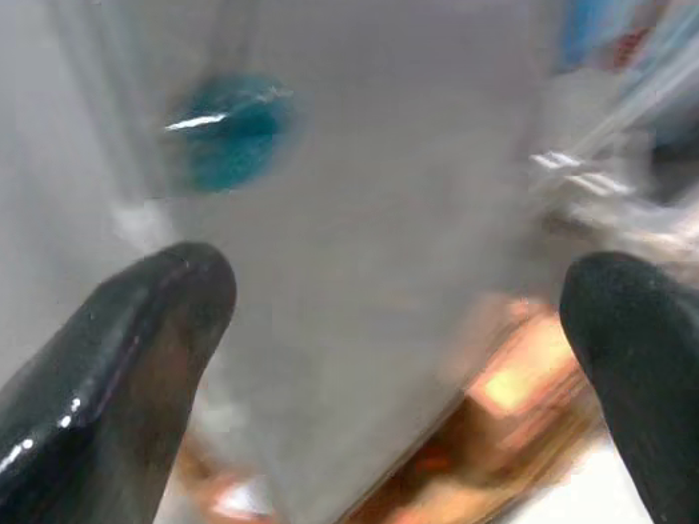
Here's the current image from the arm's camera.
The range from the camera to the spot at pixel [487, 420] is 79 centimetres.
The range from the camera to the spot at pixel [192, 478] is 76 centimetres.
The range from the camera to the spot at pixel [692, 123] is 83 centimetres.
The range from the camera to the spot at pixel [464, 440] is 85 centimetres.
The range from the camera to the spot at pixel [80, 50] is 25 centimetres.
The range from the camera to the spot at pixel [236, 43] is 27 centimetres.
